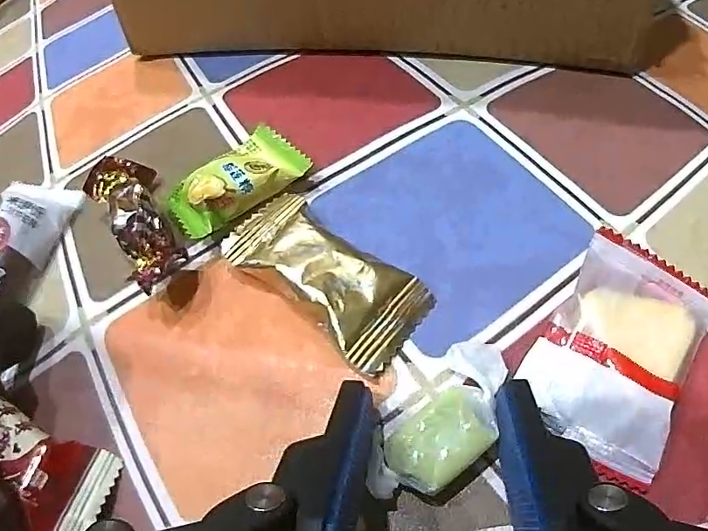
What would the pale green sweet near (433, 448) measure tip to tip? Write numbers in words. One inch
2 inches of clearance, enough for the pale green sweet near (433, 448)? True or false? True
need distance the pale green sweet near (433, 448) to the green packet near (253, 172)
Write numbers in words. Four inches
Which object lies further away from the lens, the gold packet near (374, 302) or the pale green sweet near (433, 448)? The gold packet
